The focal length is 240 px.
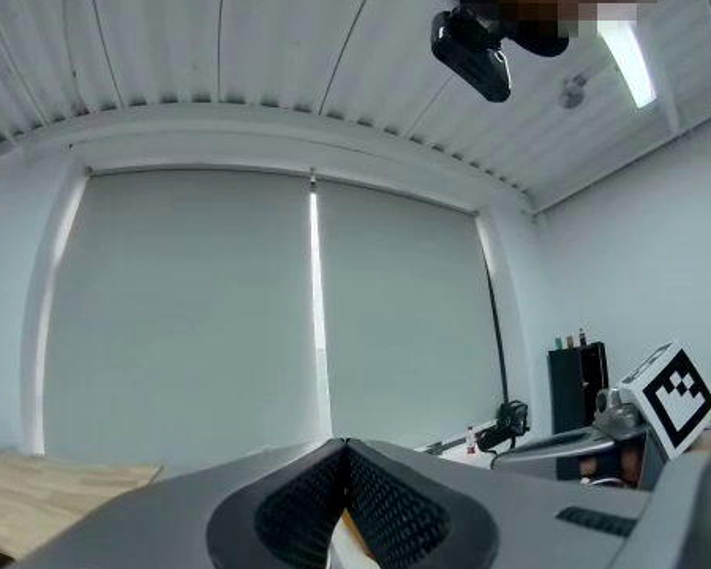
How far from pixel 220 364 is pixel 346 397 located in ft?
2.560

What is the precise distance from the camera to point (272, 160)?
1.664m

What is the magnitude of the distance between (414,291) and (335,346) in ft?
2.540

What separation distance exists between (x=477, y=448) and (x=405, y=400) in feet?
2.338

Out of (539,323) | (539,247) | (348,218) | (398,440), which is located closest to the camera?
(398,440)

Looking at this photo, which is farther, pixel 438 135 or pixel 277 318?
pixel 438 135

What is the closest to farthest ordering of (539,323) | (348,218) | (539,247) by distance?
(348,218)
(539,323)
(539,247)

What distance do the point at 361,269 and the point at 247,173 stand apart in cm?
111.8

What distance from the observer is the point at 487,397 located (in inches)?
71.16

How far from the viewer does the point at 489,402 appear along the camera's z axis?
5.897ft

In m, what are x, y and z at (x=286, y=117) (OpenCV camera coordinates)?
(-0.480, -1.232, 1.557)

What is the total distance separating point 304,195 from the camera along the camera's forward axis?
1.752 m

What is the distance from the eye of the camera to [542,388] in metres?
1.806

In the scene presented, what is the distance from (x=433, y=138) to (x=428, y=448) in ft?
8.436

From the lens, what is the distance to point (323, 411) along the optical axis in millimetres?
1309

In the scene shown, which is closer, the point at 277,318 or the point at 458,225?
the point at 277,318

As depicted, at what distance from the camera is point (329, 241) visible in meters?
1.664

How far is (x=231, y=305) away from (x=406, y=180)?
69.42 inches

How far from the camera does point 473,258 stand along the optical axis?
88.94 inches

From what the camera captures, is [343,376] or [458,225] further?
[458,225]

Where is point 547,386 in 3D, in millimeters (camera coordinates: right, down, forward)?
(1916, 933, 1851)

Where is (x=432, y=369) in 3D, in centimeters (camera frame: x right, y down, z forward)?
(58.0, 62.0, 165.8)

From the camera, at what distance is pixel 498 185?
7.788 feet
